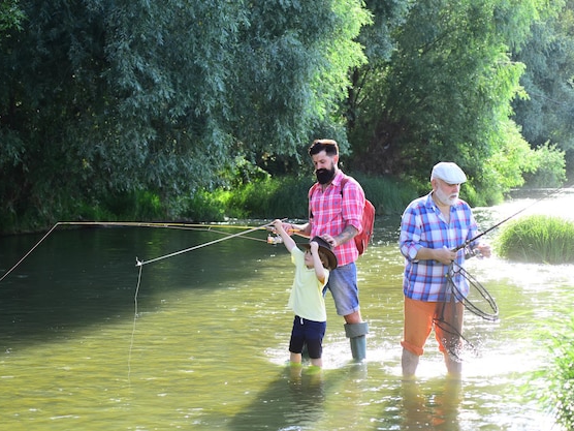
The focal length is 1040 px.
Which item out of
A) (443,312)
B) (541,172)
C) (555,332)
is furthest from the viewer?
(541,172)

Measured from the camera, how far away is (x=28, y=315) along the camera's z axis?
11.7m

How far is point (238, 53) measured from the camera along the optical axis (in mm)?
20804

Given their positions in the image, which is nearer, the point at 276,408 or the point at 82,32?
the point at 276,408

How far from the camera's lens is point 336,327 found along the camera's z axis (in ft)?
35.7

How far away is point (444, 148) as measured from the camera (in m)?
35.0

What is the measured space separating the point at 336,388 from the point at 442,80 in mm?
27270

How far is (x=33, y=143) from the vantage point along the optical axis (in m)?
21.9

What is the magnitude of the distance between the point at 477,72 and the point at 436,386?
26.9m

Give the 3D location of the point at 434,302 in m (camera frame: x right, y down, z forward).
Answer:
(1.03, 0.60, 7.22)

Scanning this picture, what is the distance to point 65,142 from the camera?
21298 mm

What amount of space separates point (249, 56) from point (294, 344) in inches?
514

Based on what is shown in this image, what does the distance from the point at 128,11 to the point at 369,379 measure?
11.6 meters

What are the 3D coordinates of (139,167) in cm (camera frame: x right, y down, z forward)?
(-284, -92, 2002)

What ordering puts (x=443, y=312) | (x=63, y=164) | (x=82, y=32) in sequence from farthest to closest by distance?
1. (x=63, y=164)
2. (x=82, y=32)
3. (x=443, y=312)

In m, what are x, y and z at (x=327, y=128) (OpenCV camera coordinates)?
(1.14, -2.43, 29.10)

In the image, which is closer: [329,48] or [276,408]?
[276,408]

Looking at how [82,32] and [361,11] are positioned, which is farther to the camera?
[361,11]

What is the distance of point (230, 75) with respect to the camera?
20.6m

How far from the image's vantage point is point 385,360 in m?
9.01

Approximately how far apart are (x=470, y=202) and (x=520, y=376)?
1043 inches

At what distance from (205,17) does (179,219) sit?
350 inches

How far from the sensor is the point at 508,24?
33825mm
